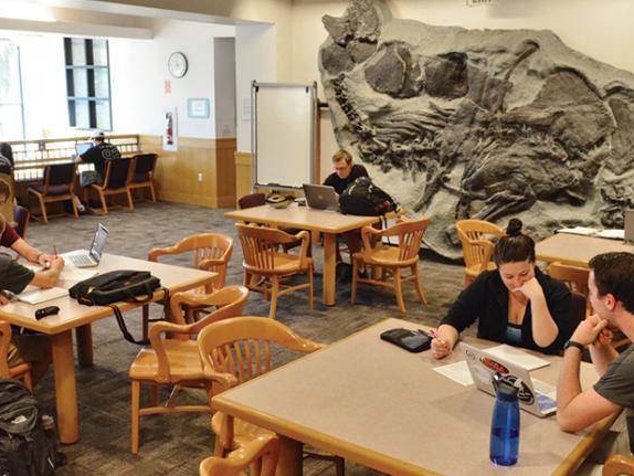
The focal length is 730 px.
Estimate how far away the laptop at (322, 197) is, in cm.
619.9
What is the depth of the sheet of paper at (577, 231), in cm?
539.5
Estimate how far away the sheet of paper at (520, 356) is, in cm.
268.8
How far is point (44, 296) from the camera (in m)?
3.549
